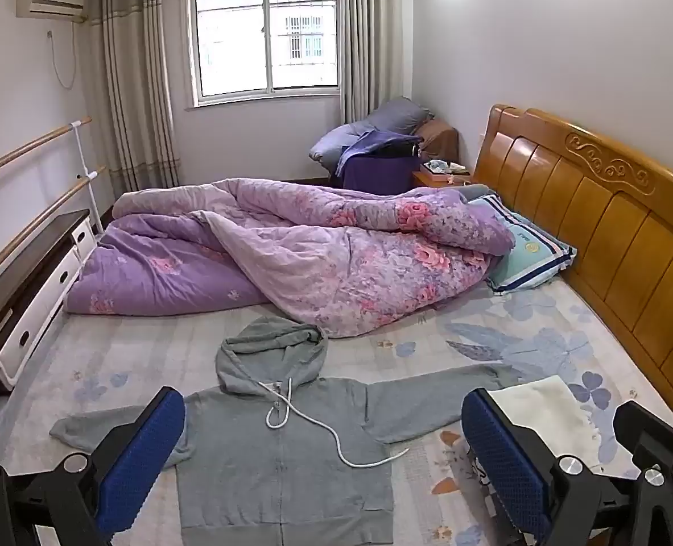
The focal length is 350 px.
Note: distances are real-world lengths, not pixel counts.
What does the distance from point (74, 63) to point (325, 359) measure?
383.3 centimetres

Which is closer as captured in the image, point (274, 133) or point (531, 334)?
point (531, 334)

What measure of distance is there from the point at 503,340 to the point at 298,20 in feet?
11.554

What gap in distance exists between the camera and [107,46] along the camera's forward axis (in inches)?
93.13

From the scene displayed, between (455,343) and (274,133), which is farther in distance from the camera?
(274,133)

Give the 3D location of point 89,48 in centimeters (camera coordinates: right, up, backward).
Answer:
(-250.0, 241.8, -234.6)

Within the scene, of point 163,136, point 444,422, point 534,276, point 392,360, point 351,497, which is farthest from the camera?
point 163,136

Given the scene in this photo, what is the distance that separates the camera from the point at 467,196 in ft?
5.763

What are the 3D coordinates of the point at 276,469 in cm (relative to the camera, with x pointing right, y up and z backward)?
(-13.2, -44.1, -68.4)

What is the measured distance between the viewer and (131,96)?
276.9 centimetres

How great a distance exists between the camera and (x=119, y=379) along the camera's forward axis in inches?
34.42

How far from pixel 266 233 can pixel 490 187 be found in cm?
134.8

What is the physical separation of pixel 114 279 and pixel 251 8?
3.191m

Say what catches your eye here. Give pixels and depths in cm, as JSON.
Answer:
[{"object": "grey hoodie", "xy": [283, 472], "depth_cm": 67.8}, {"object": "rumpled purple flowered quilt", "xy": [323, 245], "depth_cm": 120.1}]

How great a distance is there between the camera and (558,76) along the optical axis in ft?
4.177

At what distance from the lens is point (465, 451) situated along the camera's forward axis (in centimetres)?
71.4

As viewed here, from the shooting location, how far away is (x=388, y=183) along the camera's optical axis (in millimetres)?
2484

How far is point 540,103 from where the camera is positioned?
1.475 meters
